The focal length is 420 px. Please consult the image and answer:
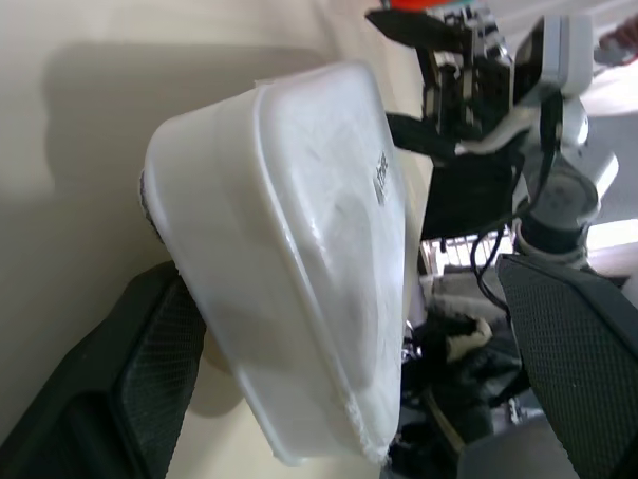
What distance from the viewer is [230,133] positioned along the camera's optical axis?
2.59 inches

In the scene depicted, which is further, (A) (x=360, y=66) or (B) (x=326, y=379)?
(A) (x=360, y=66)

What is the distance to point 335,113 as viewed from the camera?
10.1 centimetres

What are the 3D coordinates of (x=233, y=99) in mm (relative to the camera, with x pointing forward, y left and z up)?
(71, 15, 24)

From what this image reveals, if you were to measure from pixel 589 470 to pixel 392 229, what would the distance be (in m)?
0.081

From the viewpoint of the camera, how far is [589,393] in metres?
0.064

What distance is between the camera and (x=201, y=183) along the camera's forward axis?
0.066 metres

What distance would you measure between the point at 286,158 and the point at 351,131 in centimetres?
4.7

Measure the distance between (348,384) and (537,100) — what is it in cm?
23.0

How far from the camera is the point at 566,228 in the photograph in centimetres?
33.6

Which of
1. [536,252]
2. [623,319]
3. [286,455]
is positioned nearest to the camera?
[623,319]

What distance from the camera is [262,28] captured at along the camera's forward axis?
0.185 meters

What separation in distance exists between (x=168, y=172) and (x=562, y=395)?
0.254 feet

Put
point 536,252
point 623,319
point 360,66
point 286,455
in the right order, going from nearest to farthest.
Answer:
point 623,319
point 286,455
point 360,66
point 536,252

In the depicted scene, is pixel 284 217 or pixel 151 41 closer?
pixel 284 217

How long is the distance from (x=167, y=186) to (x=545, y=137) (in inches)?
9.41

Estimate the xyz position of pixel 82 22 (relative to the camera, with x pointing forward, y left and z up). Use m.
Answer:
(0.093, 0.053, 0.049)

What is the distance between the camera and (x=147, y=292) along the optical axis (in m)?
0.071

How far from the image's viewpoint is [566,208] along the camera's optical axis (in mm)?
322

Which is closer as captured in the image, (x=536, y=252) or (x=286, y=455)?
(x=286, y=455)

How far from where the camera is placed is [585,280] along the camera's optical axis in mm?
72

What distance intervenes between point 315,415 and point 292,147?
0.050m

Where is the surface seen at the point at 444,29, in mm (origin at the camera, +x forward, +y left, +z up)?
(263, -80, 135)
